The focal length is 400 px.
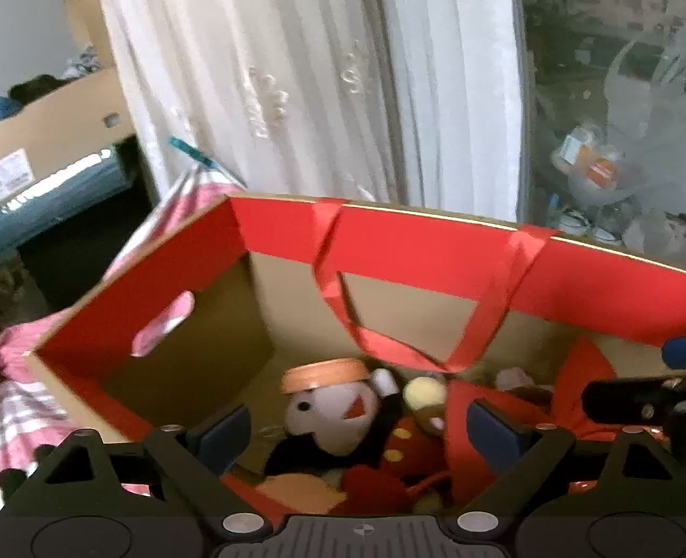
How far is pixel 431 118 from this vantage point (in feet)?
2.198

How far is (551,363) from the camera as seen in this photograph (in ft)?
1.029

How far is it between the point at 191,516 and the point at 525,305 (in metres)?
0.294

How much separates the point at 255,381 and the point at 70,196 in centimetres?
37.8

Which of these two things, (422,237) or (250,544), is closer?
(250,544)

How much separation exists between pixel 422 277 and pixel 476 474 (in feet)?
0.559

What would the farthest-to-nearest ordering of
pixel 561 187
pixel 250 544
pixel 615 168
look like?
pixel 561 187 → pixel 615 168 → pixel 250 544

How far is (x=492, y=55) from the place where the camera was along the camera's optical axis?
55.3cm

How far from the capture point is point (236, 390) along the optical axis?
468 millimetres

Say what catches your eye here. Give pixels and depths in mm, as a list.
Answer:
- red cardboard box (451, 248): 310 mm
- cardboard carton (46, 146): 437 mm

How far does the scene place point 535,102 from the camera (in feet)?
2.835

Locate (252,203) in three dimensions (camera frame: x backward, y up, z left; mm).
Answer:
(-390, 76, 91)

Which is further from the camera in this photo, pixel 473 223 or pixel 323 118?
pixel 323 118

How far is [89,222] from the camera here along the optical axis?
55.0 cm

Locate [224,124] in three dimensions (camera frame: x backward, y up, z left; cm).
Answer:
(-46.2, 19.6, 14.9)

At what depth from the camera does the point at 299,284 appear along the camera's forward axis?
421 mm

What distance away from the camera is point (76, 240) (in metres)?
0.553

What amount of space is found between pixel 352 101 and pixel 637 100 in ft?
1.787
